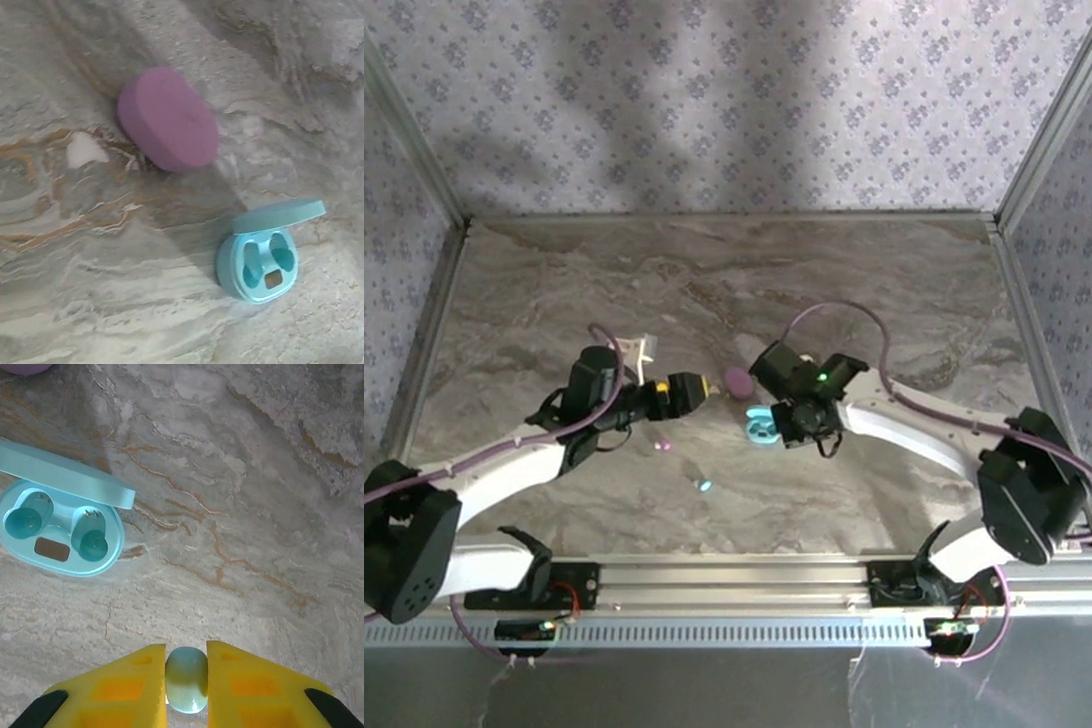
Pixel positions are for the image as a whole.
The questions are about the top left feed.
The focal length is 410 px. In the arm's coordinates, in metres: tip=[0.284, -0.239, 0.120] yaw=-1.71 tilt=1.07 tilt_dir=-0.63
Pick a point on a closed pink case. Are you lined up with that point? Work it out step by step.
Closed pink case: pixel (167, 119)
Spot straight below the gripper: (26, 292)
Offset right in the picture: about 0.047 m
Offset up in the picture: about 0.082 m
Picture right, in the arm's axes = (cos(yaw), sin(yaw)) = (cos(-1.71), sin(-1.71)) = (-0.139, -0.990)
Picture up, in the arm's axes = (-sin(yaw), cos(yaw)) = (0.990, -0.139)
Move = offset right * picture right + offset up * picture up = 0.047 * (-0.139, -0.990) + 0.082 * (0.990, -0.139) = (0.075, -0.058) m
Target = tip + move = (0.284, -0.239) + (0.075, -0.058) = (0.359, -0.297) m
Distance to move = sqrt(0.075^2 + (-0.058)^2) = 0.095 m
Lined up (within 0.02 m)? 0.095 >= 0.02, so no
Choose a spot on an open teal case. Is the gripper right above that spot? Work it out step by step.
Open teal case: pixel (267, 262)
Spot straight below the gripper: (26, 292)
Offset right in the picture: about 0.128 m
Offset up in the picture: about 0.021 m
Picture right, in the arm's axes = (cos(yaw), sin(yaw)) = (cos(-1.71), sin(-1.71)) = (-0.139, -0.990)
Picture up, in the arm's axes = (-sin(yaw), cos(yaw)) = (0.990, -0.139)
Move = offset right * picture right + offset up * picture up = 0.128 * (-0.139, -0.990) + 0.021 * (0.990, -0.139) = (0.003, -0.130) m
Target = tip + move = (0.284, -0.239) + (0.003, -0.130) = (0.287, -0.369) m
Distance to move = sqrt(0.003^2 + (-0.130)^2) = 0.130 m
Lined up (within 0.02 m)? 0.130 >= 0.02, so no
